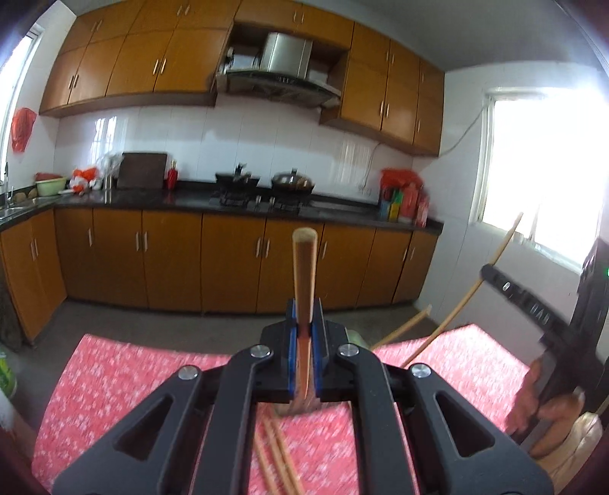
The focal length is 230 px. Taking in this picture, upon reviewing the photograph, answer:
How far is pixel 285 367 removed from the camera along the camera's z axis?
7.3cm

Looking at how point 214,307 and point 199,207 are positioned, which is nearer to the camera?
point 199,207

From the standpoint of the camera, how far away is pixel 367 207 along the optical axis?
7.197 ft

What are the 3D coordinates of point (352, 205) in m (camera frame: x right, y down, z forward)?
(0.454, -0.402, 2.138)

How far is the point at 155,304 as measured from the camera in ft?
4.285

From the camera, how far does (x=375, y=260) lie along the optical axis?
1.730 metres

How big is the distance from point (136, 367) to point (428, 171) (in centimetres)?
251.7

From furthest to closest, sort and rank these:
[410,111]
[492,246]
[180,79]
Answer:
1. [410,111]
2. [492,246]
3. [180,79]

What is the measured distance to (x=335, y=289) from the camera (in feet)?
5.596

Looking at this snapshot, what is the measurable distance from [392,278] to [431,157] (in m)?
1.280

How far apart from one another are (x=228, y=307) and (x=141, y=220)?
805 millimetres

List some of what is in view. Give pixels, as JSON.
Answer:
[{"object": "wooden chopstick", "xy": [305, 263]}, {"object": "red flowered tablecloth", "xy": [114, 381]}]

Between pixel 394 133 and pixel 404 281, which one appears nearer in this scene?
pixel 394 133

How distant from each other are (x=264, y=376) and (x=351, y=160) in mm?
2163

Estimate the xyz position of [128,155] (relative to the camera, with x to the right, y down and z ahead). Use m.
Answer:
(-1.369, -0.728, 1.340)

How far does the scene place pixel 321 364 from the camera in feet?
0.248

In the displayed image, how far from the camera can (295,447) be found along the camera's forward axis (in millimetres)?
269

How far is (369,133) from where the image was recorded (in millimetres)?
1784
